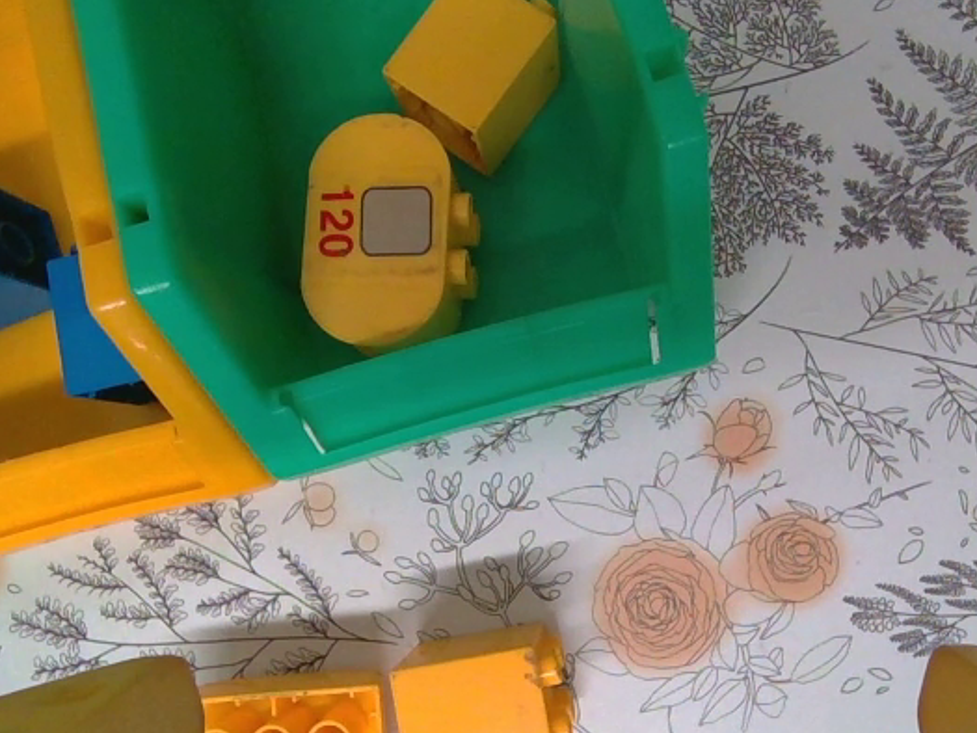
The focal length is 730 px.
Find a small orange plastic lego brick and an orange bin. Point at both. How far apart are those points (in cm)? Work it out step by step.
Small orange plastic lego brick: at (482, 700), depth ≈ 18.4 cm
Orange bin: at (49, 464), depth ≈ 18.2 cm
Gap across the image ≈ 12.5 cm
Depth gap = 18.4 − 18.2 = 0.2 cm
Total distance = √(gap across the image² + depth gap²) = √(12.5² + 0.2²) = 12.5 cm
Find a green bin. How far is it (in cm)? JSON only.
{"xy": [222, 67], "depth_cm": 20.6}
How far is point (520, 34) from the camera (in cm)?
19.4
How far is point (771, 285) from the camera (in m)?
0.22
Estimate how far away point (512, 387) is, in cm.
18.5
